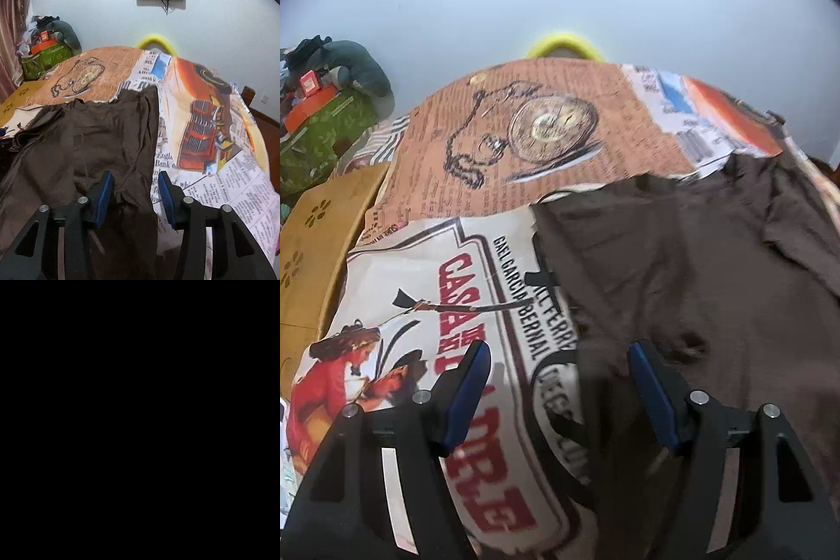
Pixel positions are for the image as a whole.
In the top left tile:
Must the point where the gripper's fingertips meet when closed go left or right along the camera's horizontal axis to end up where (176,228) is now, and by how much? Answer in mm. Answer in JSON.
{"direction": "right", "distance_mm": 27}

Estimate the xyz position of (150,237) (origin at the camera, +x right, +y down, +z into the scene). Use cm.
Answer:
(1.0, 8.4, 9.2)

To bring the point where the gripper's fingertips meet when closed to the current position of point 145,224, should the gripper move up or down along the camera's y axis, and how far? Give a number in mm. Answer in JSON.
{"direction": "down", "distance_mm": 34}

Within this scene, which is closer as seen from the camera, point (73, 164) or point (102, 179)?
point (102, 179)

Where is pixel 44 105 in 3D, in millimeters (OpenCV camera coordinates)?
(-329, -123, 363)

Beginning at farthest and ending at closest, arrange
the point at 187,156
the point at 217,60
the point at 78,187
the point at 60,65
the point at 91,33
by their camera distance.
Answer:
the point at 91,33
the point at 217,60
the point at 60,65
the point at 187,156
the point at 78,187

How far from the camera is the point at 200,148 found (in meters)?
0.160

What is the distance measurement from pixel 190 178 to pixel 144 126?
87mm

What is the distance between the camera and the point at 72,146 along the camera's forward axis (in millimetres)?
158

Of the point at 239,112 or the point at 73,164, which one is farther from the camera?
the point at 239,112

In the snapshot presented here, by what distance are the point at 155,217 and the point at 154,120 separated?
0.119 m

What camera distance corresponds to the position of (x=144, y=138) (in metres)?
0.163

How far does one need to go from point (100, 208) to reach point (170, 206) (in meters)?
0.043

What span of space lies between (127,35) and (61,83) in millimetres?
971

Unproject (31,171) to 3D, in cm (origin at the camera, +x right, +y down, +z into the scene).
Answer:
(-14.5, 4.1, 13.1)

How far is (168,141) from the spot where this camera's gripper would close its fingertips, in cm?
6.9

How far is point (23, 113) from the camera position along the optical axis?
33.5 centimetres

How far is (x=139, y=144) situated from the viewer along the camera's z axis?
0.518ft

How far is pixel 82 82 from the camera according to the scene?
400 mm

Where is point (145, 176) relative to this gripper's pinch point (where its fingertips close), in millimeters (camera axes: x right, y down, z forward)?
(11, -3, 4)

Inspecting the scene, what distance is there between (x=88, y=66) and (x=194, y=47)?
3.229 feet

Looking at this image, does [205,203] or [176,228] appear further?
[205,203]

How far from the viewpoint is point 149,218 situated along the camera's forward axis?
0.338 feet

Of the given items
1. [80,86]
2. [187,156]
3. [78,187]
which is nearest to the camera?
[78,187]

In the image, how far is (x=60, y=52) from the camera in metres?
1.033

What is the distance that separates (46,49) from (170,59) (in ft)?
4.232

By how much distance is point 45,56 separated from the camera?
888 mm
